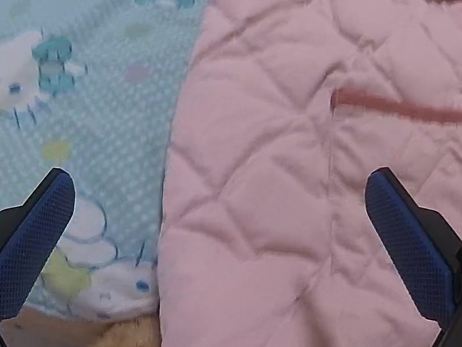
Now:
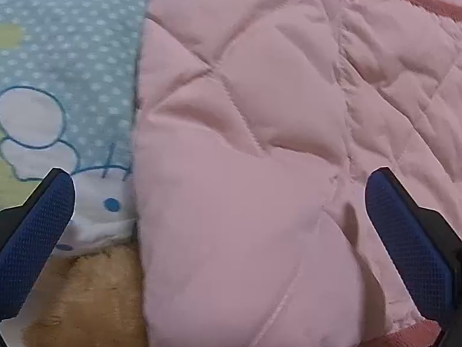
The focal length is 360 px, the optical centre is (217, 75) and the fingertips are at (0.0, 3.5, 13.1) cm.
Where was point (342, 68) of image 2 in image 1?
[329, 183]
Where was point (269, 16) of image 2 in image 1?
[266, 148]
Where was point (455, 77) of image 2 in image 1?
[436, 179]
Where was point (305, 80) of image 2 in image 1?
[293, 200]
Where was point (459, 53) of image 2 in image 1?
[442, 156]
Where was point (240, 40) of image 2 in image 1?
[241, 170]
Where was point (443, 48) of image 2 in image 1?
[425, 155]
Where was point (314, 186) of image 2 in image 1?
[293, 284]
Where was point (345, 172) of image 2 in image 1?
[326, 267]
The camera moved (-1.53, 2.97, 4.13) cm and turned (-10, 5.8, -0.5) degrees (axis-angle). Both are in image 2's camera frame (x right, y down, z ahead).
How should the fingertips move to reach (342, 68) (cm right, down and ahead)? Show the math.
Same point in image 1: (329, 183)
Lens distortion: significant, but it mostly cancels in the depth
Without the rotation = (329, 183) rotated by (10, -5.8, 0.5) degrees = (286, 116)
Parallax in x = 286 - 342 = -56 px
Pixels from centre = 286 - 217 = 69 px
Depth = (focal length * move right - pixels from centre * move ahead) / parallax = (360 * (-1.53) - 69 * 4.13) / (-56) = (-550.8 - 284.97) / (-56) = -835.77 / (-56) = 14.9 cm
Right of the camera ~ 5.4 cm
Down from the camera ~ -0.3 cm
From the fingertips = (right, down, depth) - fingertips = (5.4, -0.3, 14.9) - (0.0, 3.5, 13.1) = (5.4, -3.8, 1.8) cm
If I closed now, would that point be between the fingertips? no
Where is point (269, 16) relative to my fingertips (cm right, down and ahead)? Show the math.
Same point in image 1: (266, 148)
Lens distortion: small
Without the rotation = (266, 148) rotated by (10, -5.8, 0.5) degrees = (228, 84)
Parallax in y = 84 - 16 = 68 px
Pixels from centre = 84 - 75 = 9 px
Depth = (focal length * move down - pixels from centre * move ahead) / parallax = (360 * 2.97 - 9 * 4.13) / 68 = (1069.2 - 37.17) / 68 = 1032.03 / 68 = 15.2 cm
Right of the camera = (x - centre x) * depth / focal length = (269 - 217) * 15.2 / 360 = 2.2 cm
Down from the camera = (y - centre y) * depth / focal length = (16 - 75) * 15.2 / 360 = -2.5 cm
From the fingertips = (right, down, depth) - fingertips = (2.2, -2.5, 15.2) - (0.0, 3.5, 13.1) = (2.2, -6.0, 2.1) cm
If I closed now, would that point be between the fingertips? no
